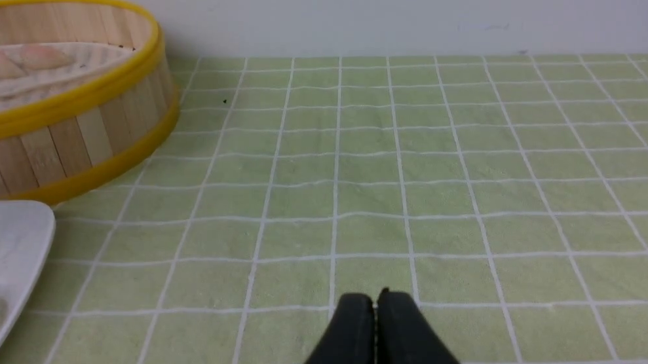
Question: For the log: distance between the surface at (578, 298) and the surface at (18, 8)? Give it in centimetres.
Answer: 51

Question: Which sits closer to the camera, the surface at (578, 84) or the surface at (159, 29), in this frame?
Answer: surface at (159, 29)

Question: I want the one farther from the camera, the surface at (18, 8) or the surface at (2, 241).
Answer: surface at (18, 8)

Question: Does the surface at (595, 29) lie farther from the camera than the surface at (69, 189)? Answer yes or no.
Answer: Yes.

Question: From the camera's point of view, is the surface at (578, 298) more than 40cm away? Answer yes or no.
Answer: No.

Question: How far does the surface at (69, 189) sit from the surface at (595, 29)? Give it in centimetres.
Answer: 50

